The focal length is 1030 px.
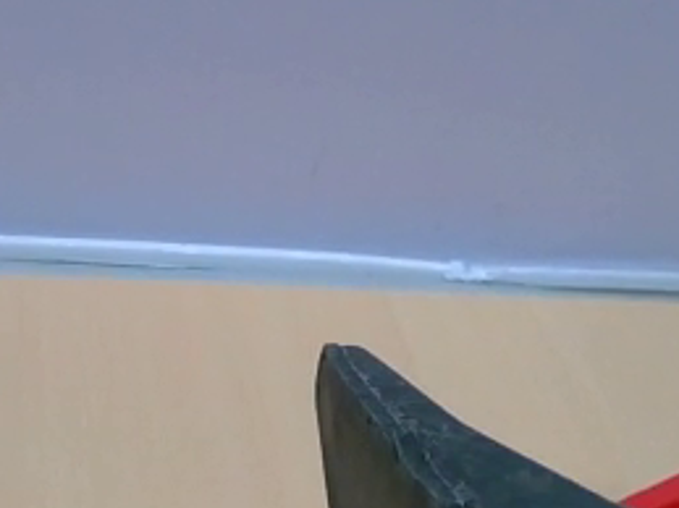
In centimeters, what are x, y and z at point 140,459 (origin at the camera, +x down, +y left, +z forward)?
(9.6, 9.3, 46.9)

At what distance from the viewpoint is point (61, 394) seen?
48.8 centimetres

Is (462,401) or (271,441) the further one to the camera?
(462,401)

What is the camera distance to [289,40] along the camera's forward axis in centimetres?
54.3

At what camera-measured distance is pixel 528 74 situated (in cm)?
59.5

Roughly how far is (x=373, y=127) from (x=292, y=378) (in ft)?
0.498

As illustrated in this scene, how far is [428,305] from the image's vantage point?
0.623 metres

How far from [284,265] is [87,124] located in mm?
150

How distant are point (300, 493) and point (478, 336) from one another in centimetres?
17.4

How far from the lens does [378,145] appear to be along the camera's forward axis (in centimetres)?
60.0

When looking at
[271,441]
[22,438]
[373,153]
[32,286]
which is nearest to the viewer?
[22,438]

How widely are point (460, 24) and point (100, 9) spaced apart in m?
0.191

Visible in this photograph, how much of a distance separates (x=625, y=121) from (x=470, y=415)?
204 millimetres

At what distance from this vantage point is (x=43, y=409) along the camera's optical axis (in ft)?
1.564

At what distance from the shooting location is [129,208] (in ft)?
1.920

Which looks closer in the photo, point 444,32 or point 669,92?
point 444,32

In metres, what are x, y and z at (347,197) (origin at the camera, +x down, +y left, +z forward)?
(-0.033, -0.003, 0.619)

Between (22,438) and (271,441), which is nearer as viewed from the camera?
(22,438)

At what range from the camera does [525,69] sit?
59.1cm

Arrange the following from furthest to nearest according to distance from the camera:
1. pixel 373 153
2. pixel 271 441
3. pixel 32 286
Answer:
pixel 373 153 > pixel 32 286 > pixel 271 441

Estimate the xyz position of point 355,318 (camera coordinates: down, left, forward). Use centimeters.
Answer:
(3.7, -0.7, 59.5)

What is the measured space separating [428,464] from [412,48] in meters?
0.482

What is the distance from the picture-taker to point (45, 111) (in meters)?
0.532
